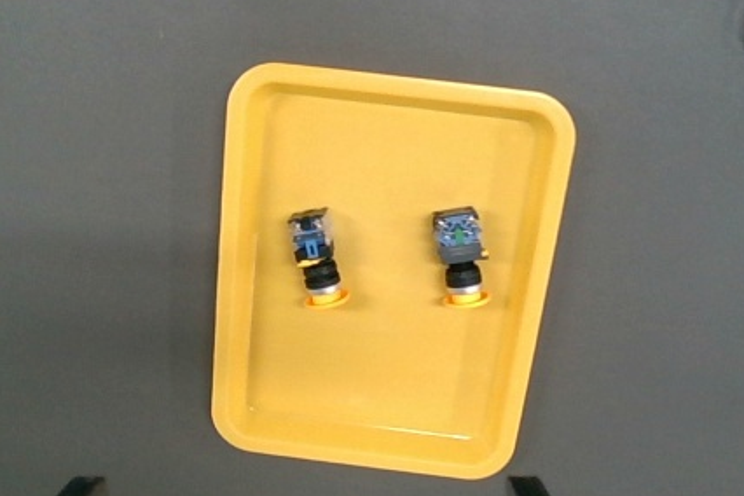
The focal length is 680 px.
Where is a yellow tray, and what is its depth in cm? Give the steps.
Location: (393, 381)
Edge pixels: (358, 463), (406, 78)
Size in pixels = √((406 − 358)² + (463 − 78)²) = 388 px
Actual size ≈ 33.2 cm
Depth = focal length × actual size / size in pixels = 680 × 33.2 / 388 = 58.2 cm
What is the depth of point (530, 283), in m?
0.543
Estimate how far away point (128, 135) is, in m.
0.561
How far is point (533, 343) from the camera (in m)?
0.554
